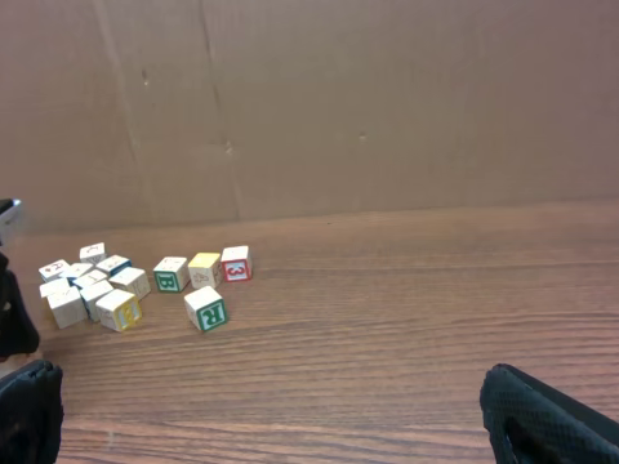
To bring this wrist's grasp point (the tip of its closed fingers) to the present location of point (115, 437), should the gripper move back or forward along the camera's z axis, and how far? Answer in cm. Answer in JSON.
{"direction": "forward", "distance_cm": 21.0}

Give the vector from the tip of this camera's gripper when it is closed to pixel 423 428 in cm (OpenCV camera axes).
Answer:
(8.4, 10.1, 19.8)

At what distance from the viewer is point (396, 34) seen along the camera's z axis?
0.525m

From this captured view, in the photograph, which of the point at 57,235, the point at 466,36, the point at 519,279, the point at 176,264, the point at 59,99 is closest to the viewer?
the point at 519,279

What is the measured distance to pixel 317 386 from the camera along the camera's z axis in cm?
33.5

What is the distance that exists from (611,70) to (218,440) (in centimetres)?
60.1

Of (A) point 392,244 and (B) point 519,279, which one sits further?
(A) point 392,244

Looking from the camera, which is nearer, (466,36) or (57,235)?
(466,36)

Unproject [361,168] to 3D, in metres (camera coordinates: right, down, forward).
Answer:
(0.073, -0.091, 0.600)

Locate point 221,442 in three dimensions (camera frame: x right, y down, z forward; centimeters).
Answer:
(-6.3, 15.1, 29.5)

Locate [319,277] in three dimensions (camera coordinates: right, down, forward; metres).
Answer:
(0.010, 0.052, 0.480)

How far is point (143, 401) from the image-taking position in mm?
334

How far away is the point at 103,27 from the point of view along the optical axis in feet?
1.774

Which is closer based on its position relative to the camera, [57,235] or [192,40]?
[192,40]

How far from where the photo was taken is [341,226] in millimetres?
595

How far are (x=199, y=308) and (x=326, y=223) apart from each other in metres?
0.263

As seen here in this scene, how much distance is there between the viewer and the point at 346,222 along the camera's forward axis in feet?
1.988

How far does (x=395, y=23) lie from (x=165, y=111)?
0.328 meters

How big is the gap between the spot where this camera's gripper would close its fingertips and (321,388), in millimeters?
254

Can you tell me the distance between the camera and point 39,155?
24.85 inches

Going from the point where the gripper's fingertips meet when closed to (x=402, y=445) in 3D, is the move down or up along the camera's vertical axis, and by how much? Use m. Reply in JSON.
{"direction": "down", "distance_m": 0.108}

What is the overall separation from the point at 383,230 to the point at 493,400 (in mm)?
483

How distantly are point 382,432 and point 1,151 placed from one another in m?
0.696

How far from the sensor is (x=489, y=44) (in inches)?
20.62

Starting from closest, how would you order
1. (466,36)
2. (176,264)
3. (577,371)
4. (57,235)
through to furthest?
(577,371)
(176,264)
(466,36)
(57,235)

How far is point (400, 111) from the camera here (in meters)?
0.564

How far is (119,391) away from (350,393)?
19.5 cm
